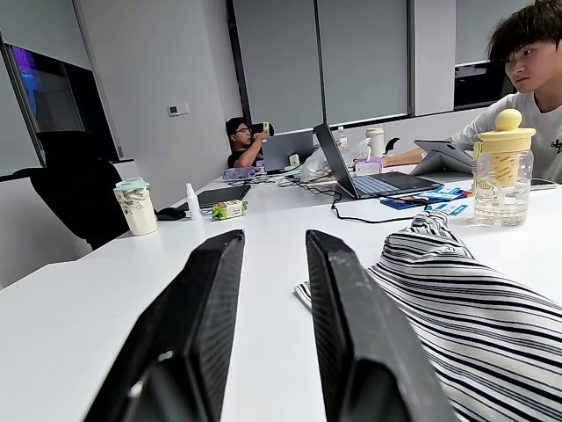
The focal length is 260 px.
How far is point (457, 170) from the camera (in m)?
0.915
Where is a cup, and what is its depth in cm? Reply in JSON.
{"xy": [132, 192], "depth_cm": 67.1}
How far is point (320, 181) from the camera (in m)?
1.092
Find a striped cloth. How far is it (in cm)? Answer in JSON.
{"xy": [488, 333], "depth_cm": 22.2}
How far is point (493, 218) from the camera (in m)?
0.474
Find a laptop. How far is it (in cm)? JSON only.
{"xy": [387, 184], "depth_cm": 85.7}
